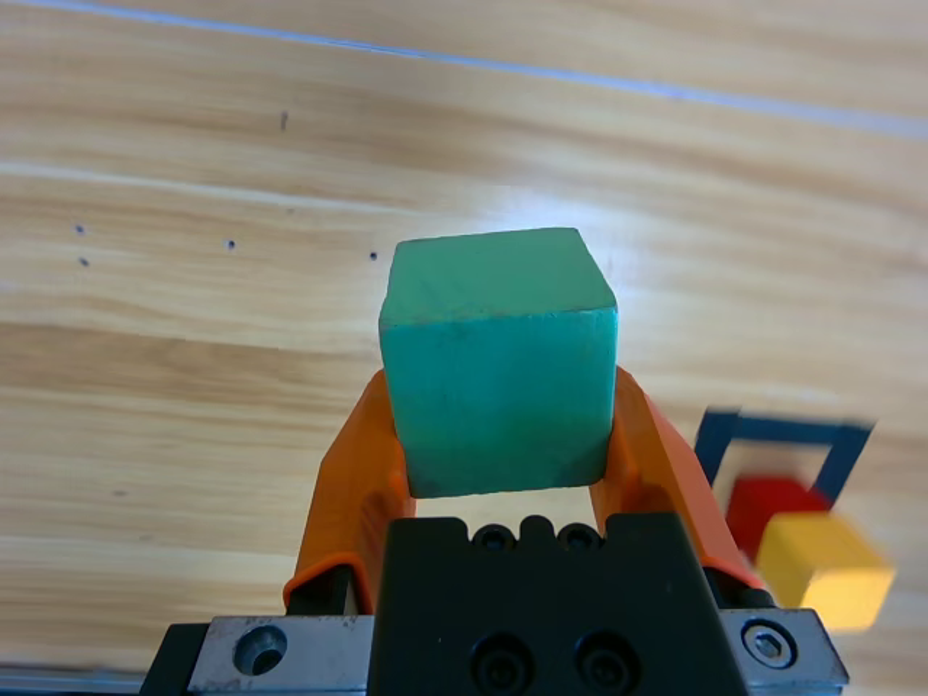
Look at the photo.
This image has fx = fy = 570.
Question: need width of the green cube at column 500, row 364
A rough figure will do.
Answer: 41 mm

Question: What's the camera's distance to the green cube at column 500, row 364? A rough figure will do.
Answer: 100 mm

